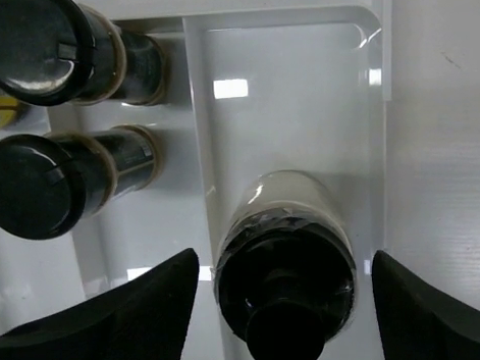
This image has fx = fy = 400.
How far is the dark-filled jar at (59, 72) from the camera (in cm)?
14.7
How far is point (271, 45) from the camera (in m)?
0.239
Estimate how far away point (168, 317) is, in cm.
11.6
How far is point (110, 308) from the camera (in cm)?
9.0
